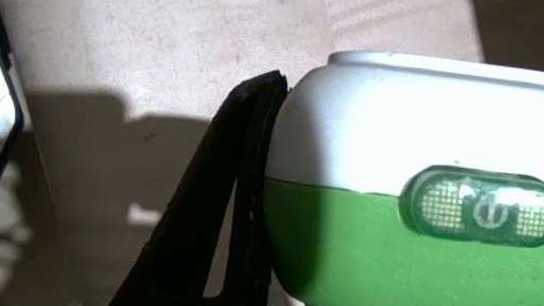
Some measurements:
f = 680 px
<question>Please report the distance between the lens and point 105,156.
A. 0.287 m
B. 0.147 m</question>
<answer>A</answer>
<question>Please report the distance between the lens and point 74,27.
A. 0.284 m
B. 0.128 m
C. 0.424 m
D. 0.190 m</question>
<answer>A</answer>
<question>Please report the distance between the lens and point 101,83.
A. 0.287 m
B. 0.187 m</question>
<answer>A</answer>
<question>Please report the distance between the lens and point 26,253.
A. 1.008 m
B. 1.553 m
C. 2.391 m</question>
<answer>A</answer>
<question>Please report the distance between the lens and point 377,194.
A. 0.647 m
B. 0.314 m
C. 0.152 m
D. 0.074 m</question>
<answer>D</answer>
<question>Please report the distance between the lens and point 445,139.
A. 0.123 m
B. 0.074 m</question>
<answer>B</answer>
